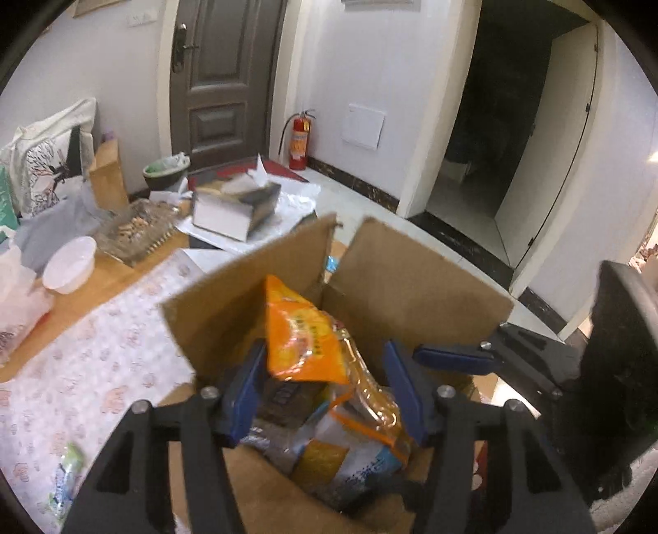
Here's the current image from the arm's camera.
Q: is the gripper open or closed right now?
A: the gripper is open.
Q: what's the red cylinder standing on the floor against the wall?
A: a fire extinguisher
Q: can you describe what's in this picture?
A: a black and blue gripper reaches over an open cardboard box of packaged items beside a cluttered table, with doors and white walls in the background.
Q: The open cardboard box at [415, 295] or the orange snack pouch at [304, 341]: which one is farther away from the camera?
A: The open cardboard box.
Q: Which is the far one, the tissue box at [234, 205] or pixel [390, 278]?
A: The tissue box at [234, 205].
